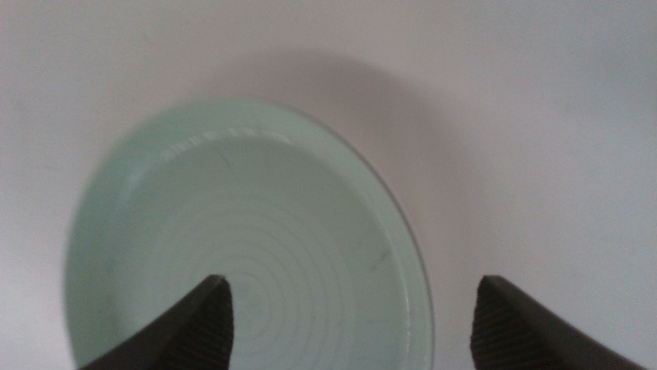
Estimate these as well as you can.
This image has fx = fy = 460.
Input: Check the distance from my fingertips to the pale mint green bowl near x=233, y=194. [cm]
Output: Roughly 11.8 centimeters
